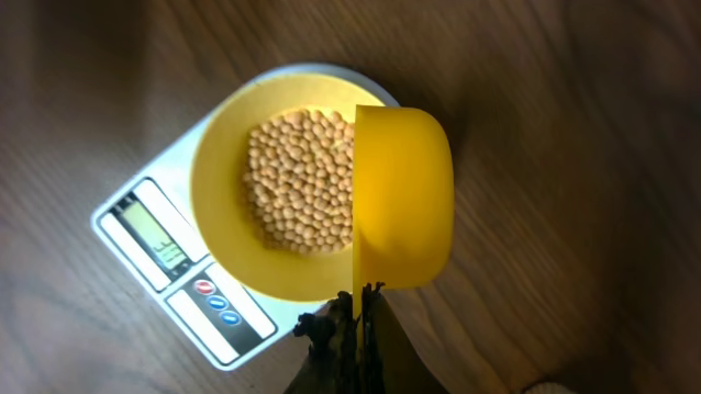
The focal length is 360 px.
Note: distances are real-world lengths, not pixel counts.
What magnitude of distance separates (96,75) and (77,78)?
0.013 meters

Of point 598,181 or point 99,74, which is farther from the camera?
point 598,181

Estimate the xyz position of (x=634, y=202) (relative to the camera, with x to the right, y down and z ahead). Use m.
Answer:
(0.223, 0.004, 0.279)

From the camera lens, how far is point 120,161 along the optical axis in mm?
257

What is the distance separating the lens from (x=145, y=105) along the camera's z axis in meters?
0.253

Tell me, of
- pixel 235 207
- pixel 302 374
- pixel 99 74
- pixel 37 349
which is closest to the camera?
pixel 302 374

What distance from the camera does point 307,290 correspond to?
0.200 meters

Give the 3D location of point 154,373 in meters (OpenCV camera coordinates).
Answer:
(-0.156, 0.140, 0.280)

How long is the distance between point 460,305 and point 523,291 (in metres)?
0.052

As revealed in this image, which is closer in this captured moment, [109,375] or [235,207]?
[235,207]

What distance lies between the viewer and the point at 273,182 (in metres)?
0.219

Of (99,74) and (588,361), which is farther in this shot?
(588,361)

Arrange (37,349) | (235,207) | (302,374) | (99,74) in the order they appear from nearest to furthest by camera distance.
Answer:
(302,374) → (235,207) → (99,74) → (37,349)

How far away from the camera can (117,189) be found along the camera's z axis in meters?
0.259

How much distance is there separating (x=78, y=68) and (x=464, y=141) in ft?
0.926

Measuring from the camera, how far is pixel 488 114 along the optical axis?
26.5 centimetres

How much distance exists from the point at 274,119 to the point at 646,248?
11.99 inches

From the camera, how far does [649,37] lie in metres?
0.263

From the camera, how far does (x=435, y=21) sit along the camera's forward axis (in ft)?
0.835

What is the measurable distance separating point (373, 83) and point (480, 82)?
8.4cm

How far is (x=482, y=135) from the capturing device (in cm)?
26.7

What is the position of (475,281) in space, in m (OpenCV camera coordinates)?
(0.098, 0.067, 0.281)

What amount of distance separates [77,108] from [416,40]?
0.815ft
